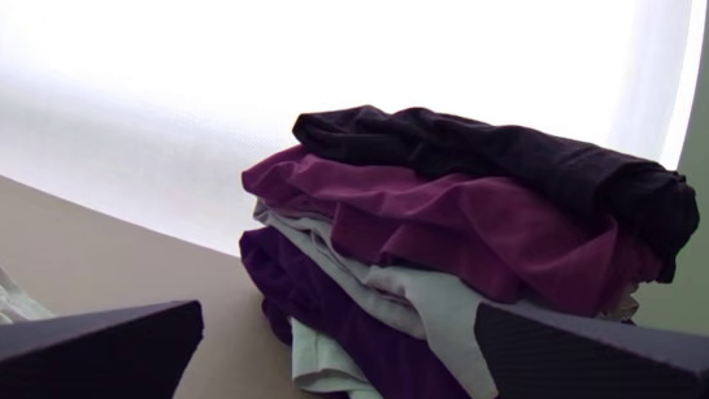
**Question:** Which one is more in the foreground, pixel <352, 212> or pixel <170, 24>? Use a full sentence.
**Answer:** Of pixel <352, 212> and pixel <170, 24>, the camera is closer to pixel <352, 212>.

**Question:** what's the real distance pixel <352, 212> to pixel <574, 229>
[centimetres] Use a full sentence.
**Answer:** In the real scene, pixel <352, 212> and pixel <574, 229> are separated by 14.7 cm, point to point.

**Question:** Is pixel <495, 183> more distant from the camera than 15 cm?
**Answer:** yes

